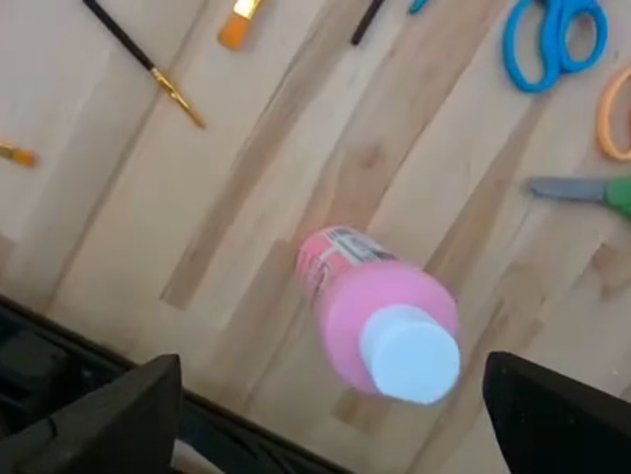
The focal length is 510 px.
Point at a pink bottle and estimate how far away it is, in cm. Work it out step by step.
Position in the image: (385, 306)
Opposite edges: (341, 374), (409, 264)
Span in pixels = √((409 − 341)² + (374 − 264)²) = 129 px
Real span ≈ 4.5 cm
Distance from the camera = focal length × real span ÷ span in pixels = 510 × 4.5 ÷ 129 = 17.8 cm
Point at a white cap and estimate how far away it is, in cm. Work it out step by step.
Position in the image: (410, 351)
Opposite edges: (409, 306), (409, 399)
Span in pixels = 399 − 306 = 93 px
Real span ≈ 2.8 cm
Distance from the camera = focal length × real span ÷ span in pixels = 510 × 2.8 ÷ 93 = 15.4 cm
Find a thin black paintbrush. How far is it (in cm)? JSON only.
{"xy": [0, 148], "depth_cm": 28.1}
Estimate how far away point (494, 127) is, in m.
0.293
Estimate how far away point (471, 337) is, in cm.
32.4
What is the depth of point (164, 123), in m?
0.283
